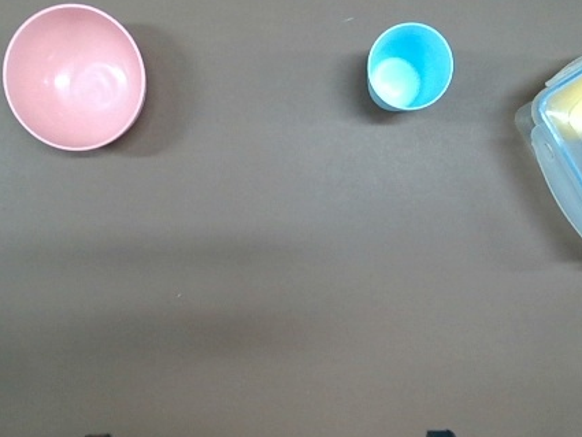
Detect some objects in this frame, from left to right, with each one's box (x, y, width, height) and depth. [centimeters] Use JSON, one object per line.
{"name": "pink bowl", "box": [3, 4, 144, 147], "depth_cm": 54.3}
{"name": "blue cup", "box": [367, 22, 86, 89], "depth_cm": 54.4}

